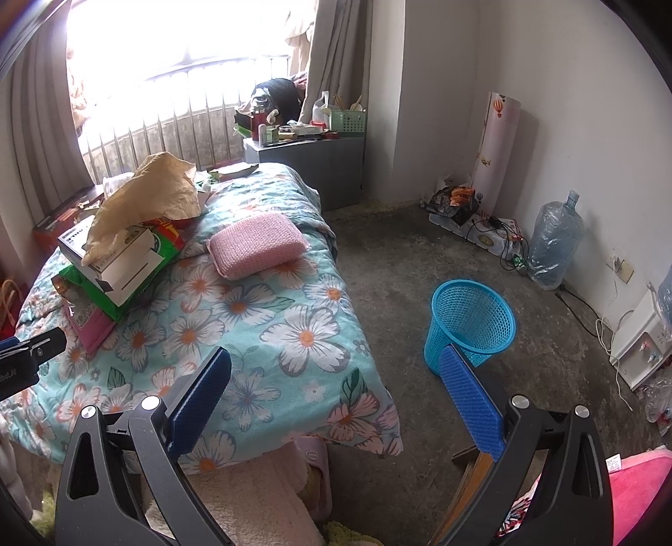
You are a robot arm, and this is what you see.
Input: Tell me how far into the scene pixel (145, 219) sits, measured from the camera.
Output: Around 0.239 metres.
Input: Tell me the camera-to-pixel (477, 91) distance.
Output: It's roughly 1.110 metres from the lens.
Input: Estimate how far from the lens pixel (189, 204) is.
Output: Roughly 0.273 metres from the viewpoint.
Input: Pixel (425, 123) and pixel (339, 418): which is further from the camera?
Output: It would be pixel (425, 123).
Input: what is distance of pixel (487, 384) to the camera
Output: Depth: 0.076 metres.
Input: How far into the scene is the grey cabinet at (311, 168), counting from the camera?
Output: Depth: 1.190 metres.
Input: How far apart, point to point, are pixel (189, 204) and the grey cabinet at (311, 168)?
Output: Roughly 1.021 metres in a straight line.
